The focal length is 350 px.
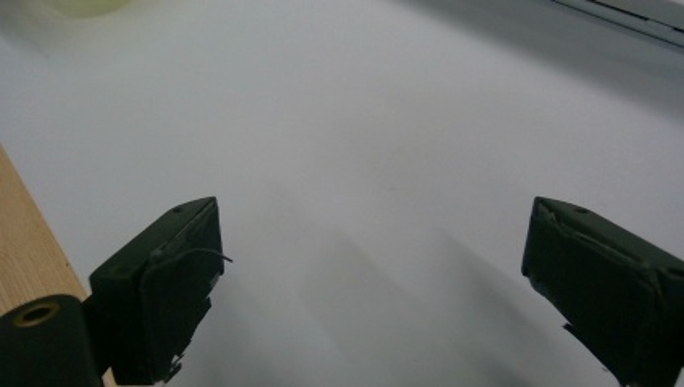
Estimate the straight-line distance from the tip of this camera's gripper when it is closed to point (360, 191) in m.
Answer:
0.030

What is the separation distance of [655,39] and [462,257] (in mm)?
141

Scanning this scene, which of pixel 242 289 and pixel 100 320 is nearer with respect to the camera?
pixel 100 320

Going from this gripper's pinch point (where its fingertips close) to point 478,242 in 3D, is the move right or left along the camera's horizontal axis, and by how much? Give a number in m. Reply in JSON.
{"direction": "right", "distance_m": 0.040}

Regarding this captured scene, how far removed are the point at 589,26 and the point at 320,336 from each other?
0.188 meters

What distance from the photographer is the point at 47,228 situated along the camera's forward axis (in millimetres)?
151

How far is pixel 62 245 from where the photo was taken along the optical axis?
146 millimetres

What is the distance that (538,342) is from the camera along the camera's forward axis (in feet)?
0.355

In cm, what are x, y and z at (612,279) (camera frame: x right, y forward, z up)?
(5.1, 6.5, -1.6)

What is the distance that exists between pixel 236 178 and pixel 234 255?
3.5cm

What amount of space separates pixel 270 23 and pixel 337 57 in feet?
0.171

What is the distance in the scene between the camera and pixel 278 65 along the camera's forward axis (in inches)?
7.23

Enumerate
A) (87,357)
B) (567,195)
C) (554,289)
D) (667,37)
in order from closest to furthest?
(87,357) < (554,289) < (567,195) < (667,37)

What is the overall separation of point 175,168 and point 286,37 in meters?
0.094

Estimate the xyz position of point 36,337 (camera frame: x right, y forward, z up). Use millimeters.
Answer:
(-46, 53, -22)

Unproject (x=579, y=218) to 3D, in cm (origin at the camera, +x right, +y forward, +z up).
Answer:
(5.2, 7.6, -0.6)

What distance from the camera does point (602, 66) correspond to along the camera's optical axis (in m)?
0.156

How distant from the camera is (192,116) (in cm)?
17.3

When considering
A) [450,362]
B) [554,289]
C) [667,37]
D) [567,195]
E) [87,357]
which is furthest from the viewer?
[667,37]

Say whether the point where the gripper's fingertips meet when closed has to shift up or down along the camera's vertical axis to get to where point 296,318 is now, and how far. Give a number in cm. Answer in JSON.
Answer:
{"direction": "down", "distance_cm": 3.7}

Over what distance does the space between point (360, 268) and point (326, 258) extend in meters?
0.013

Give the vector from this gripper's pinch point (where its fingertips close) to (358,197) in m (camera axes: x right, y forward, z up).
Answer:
(-0.002, 0.028, 0.005)

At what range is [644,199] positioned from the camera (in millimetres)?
126

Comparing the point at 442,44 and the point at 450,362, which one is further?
the point at 442,44

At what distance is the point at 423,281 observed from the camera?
121 millimetres

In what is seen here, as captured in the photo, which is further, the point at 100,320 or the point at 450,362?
the point at 450,362

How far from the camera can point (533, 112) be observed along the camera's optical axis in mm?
150
